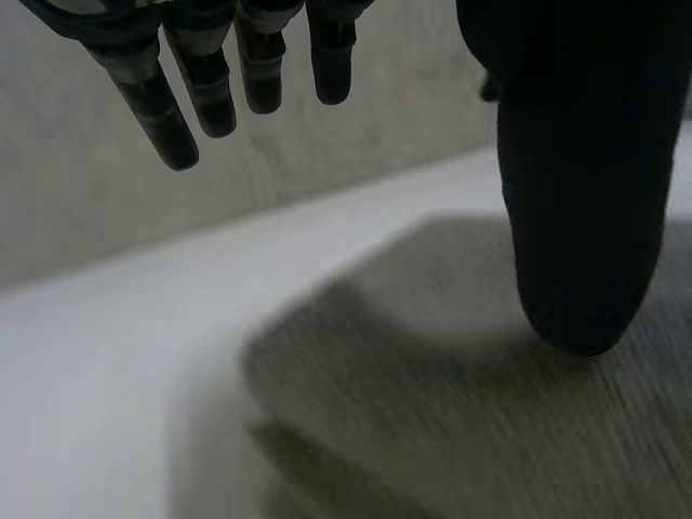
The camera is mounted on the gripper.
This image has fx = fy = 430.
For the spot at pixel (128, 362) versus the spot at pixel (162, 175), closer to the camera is the spot at pixel (128, 362).
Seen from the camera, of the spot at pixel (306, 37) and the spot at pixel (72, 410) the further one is the spot at pixel (306, 37).
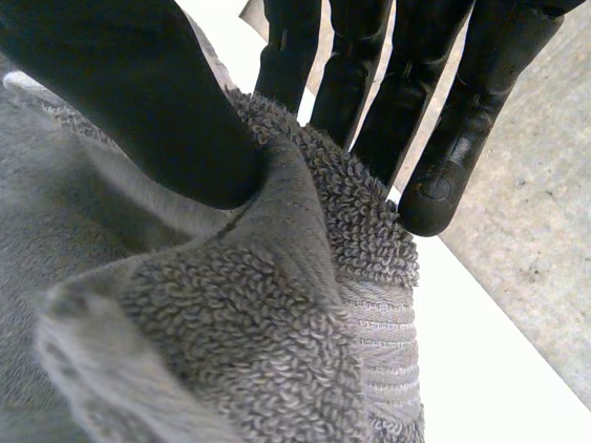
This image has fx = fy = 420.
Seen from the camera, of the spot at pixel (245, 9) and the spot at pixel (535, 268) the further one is the spot at pixel (245, 9).
